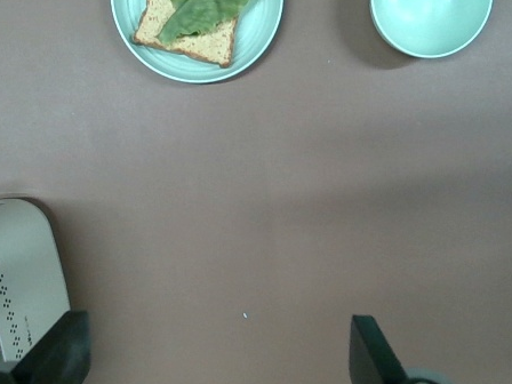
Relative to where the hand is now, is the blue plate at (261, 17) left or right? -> Right.
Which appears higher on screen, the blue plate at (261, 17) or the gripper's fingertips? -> The blue plate at (261, 17).
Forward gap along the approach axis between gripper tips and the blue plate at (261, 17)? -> 382 mm.
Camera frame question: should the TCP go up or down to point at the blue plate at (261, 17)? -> Up.
